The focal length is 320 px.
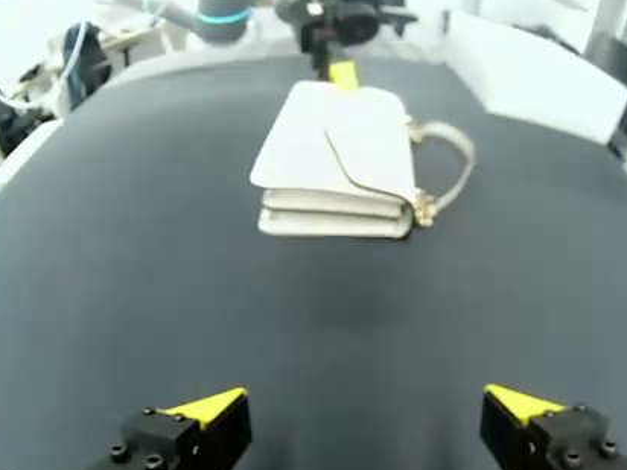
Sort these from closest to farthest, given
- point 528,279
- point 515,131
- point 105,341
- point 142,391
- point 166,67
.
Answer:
point 142,391 < point 105,341 < point 528,279 < point 515,131 < point 166,67

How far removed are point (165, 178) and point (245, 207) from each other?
131 millimetres

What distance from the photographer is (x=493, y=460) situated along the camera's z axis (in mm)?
144

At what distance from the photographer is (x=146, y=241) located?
0.292 metres

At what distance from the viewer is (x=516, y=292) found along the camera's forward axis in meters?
0.234

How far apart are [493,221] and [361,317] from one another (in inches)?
7.07

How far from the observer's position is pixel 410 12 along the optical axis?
1508 millimetres

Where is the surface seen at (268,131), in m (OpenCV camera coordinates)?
(-0.063, -0.140, 0.421)

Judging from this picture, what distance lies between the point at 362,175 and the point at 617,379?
0.286 m

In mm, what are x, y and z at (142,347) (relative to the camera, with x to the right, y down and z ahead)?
(-136, 81, 215)

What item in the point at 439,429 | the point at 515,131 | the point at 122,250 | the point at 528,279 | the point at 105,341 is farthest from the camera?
the point at 515,131

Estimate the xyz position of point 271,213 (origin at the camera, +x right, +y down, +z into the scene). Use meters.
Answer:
(-0.037, -0.019, 0.287)

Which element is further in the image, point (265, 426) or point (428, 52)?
point (428, 52)

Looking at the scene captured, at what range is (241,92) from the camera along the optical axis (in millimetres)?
542

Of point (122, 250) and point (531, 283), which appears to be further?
point (122, 250)

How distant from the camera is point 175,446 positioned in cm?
6.3

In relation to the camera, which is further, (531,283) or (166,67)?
(166,67)

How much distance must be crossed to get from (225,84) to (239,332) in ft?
1.734

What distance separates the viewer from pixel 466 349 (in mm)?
203

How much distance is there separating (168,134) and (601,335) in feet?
1.949

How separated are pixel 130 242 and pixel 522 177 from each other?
465mm

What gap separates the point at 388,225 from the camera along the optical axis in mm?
272

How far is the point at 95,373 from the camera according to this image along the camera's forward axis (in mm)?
198
